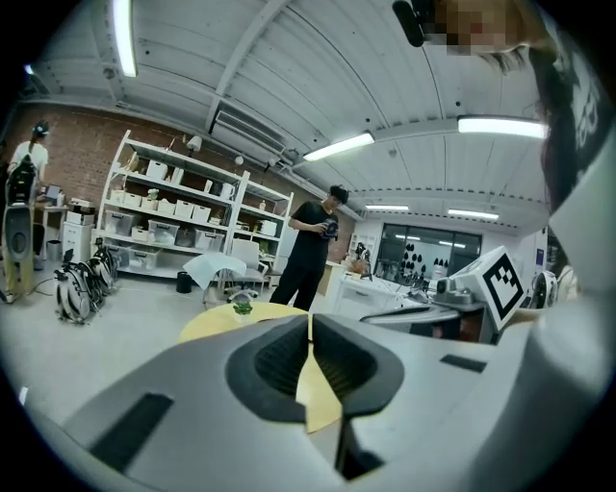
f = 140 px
the spot at pixel <433, 231> camera range ... 12.8 ft
the spot at pixel <274, 282> / the spot at pixel <256, 172> distance ... 7.7 ft
the spot at pixel <359, 294>-to-spot at pixel <263, 298> depth gap ... 1.7 ft
the spot at pixel <359, 294> to the spot at pixel <433, 231> dist ... 14.0 ft
farther target (the spot at pixel <256, 172>, the spot at pixel <189, 300>) ... The spot at pixel <256, 172>
